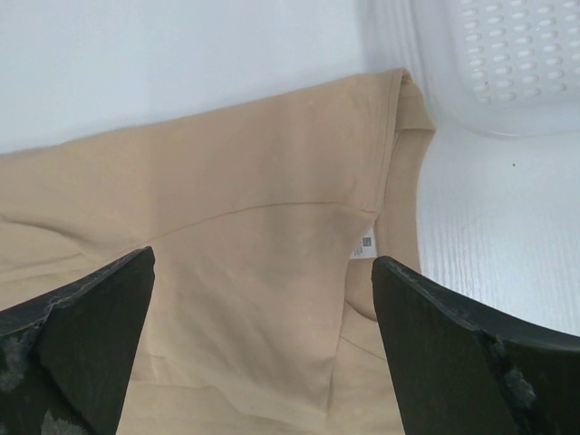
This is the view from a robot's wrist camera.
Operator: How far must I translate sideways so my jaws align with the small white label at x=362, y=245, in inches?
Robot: right by 2.9
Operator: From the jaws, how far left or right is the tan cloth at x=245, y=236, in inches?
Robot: left by 0.6
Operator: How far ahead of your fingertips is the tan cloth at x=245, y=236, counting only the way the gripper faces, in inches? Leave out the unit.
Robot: 4.3
